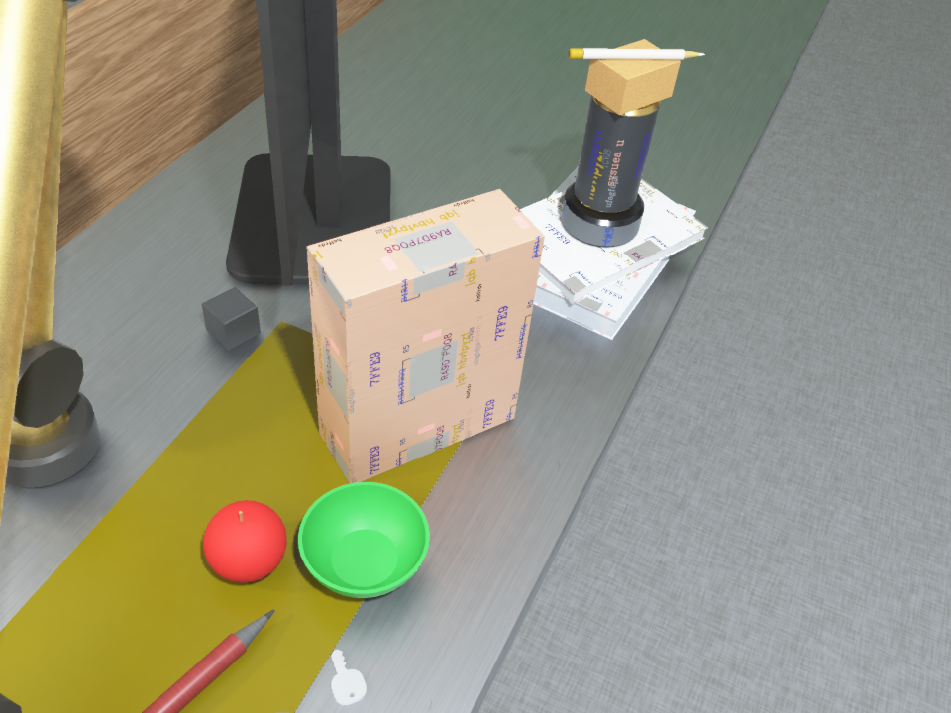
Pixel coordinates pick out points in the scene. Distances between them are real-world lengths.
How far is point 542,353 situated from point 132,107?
2.301ft

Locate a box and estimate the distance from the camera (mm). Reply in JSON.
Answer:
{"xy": [631, 80], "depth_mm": 846}

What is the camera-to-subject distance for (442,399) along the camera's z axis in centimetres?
78.1

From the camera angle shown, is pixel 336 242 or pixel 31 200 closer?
pixel 31 200

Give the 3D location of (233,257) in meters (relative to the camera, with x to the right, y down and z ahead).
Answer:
(-0.252, -0.103, 0.974)

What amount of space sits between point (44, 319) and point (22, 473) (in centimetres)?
14.0

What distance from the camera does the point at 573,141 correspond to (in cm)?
119.4

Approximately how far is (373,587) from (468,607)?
2.95 inches

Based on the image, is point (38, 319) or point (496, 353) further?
point (496, 353)

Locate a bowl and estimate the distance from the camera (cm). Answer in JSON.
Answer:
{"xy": [364, 539], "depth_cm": 75.8}

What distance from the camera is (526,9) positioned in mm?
1436

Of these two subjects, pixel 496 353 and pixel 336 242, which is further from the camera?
pixel 496 353

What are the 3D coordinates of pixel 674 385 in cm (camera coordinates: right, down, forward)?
(40.5, 6.0, 190.4)

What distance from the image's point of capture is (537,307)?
3.192 ft

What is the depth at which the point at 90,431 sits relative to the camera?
0.781m

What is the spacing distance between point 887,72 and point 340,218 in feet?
8.088

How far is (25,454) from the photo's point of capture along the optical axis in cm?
75.4

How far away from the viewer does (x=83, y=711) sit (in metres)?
0.649

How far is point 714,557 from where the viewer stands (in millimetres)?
1628
